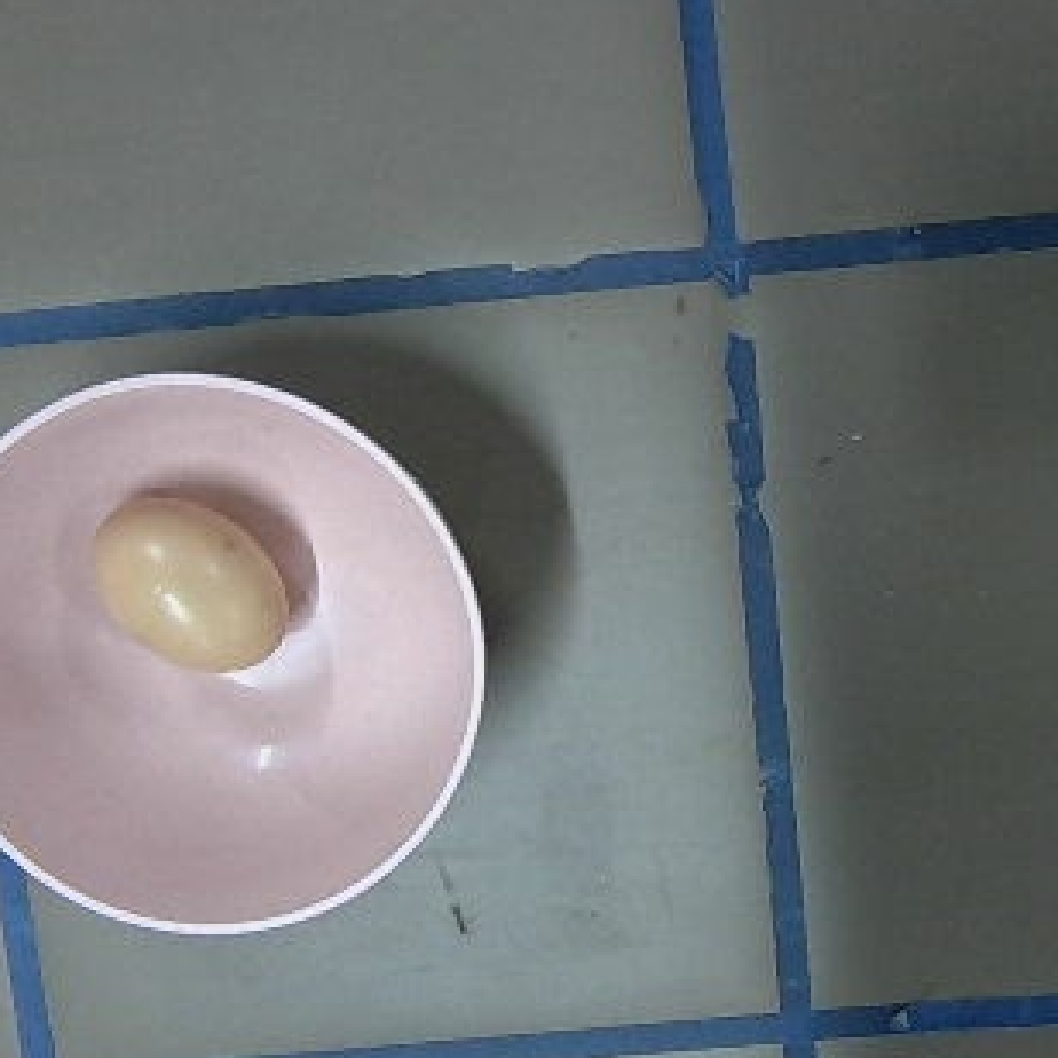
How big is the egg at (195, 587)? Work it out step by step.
True size ≈ 5.7 cm
Edges: (104, 527), (275, 641)
Apparent size = √((275 - 104)² + (641 - 527)²) = 206 px
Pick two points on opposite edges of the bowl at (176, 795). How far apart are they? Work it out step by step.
True size ≈ 14.7 cm
Edges: (197, 376), (197, 932)
Apparent size = 932 - 376 = 556 px
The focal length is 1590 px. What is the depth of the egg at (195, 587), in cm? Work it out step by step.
Distance = focal length × true size / apparent size = 1590 × 5.7 / 206 = 44.0 cm
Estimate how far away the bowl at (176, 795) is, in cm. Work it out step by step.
Distance = focal length × true size / apparent size = 1590 × 14.7 / 556 = 42.0 cm
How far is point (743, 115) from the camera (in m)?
0.448
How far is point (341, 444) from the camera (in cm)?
44.8
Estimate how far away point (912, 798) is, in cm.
48.1
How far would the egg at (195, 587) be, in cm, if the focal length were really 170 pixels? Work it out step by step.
Distance = focal length × true size / apparent size = 170 × 5.7 / 206 = 4.7 cm
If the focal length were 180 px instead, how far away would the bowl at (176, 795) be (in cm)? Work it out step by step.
Distance = focal length × true size / apparent size = 180 × 14.7 / 556 = 4.8 cm
